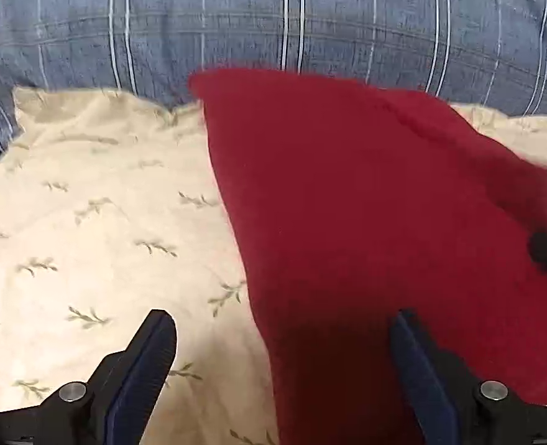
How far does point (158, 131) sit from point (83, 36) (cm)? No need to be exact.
11

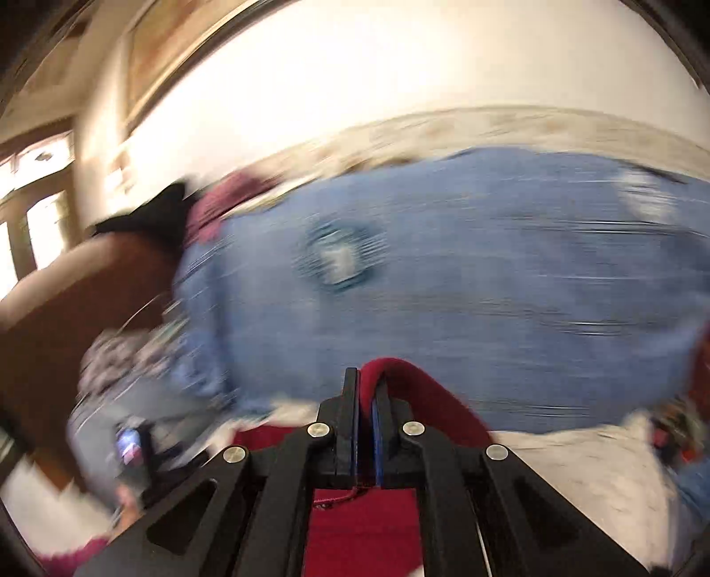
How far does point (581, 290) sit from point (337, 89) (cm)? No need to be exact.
73

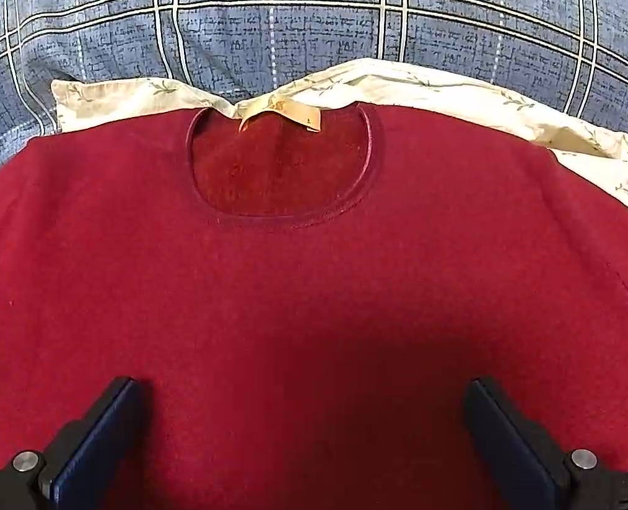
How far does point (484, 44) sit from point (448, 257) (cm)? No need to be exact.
18

